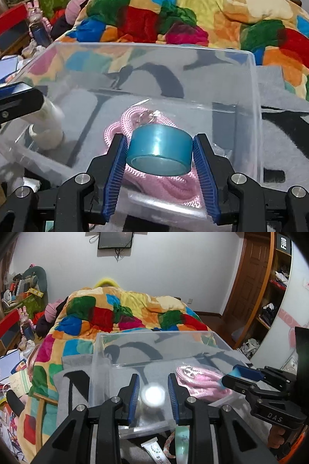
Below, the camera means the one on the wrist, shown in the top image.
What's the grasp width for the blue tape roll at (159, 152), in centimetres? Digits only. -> 3.5
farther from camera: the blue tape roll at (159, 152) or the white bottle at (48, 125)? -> white bottle
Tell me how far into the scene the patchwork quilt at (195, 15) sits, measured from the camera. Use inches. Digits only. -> 26.9
